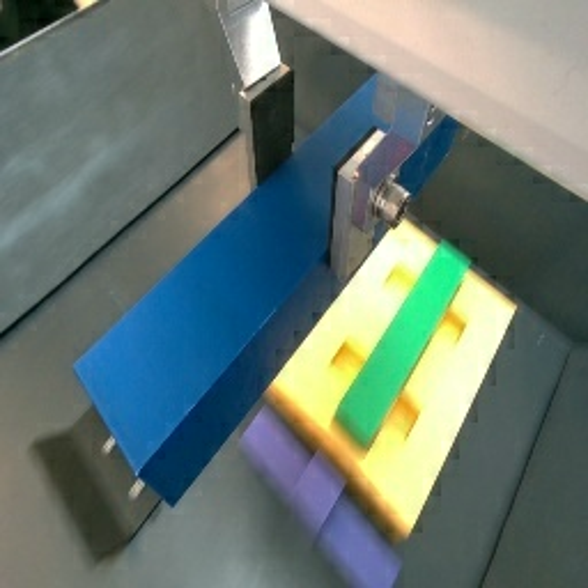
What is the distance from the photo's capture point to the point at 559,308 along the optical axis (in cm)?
43.4

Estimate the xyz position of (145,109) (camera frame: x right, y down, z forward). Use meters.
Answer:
(-0.209, -0.205, 0.527)

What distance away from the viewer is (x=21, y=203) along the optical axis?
453 millimetres

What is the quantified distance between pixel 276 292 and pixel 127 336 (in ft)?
0.18

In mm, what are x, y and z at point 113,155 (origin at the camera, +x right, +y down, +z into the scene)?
(-247, -148, 505)

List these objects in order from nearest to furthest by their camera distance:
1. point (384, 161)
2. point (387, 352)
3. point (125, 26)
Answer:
point (384, 161) → point (387, 352) → point (125, 26)

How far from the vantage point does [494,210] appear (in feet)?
1.43

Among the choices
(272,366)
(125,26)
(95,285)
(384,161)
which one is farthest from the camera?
(125,26)

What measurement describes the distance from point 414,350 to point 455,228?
0.20 meters

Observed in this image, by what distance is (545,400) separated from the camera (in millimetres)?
415

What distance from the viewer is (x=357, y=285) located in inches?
16.52

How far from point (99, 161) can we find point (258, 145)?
440mm

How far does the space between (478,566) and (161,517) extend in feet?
1.04

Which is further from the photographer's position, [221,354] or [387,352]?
[387,352]

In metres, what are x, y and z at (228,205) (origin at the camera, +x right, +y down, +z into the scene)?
(-0.088, -0.099, 0.538)

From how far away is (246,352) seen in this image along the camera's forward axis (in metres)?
0.13

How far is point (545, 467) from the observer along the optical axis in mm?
364

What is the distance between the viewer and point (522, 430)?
401 mm

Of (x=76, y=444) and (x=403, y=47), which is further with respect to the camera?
(x=76, y=444)

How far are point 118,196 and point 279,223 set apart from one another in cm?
44.0

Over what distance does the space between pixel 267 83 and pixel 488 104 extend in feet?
0.30

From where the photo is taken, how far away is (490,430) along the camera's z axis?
40.0 cm

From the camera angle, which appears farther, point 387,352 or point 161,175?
point 161,175
